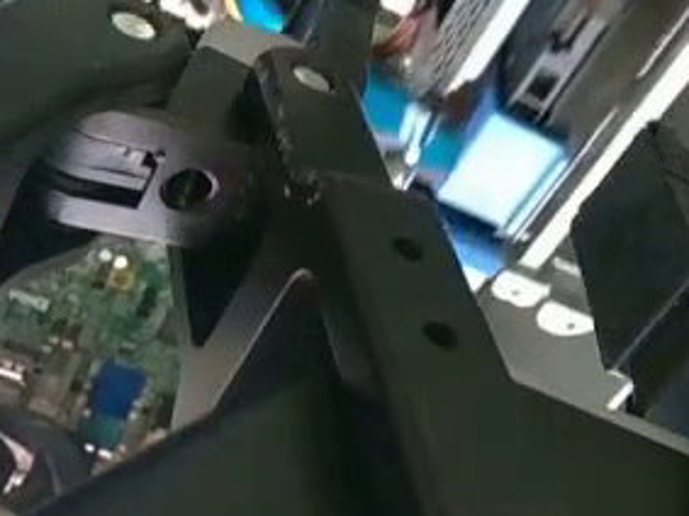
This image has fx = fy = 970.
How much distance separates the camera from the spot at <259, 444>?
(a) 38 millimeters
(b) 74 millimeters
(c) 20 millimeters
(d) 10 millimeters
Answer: (b)
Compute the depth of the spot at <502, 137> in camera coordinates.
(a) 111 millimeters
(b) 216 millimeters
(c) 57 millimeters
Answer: (b)
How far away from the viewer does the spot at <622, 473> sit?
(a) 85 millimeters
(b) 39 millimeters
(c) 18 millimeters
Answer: (a)
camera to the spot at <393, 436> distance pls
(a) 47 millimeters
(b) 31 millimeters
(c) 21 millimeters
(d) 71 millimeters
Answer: (d)
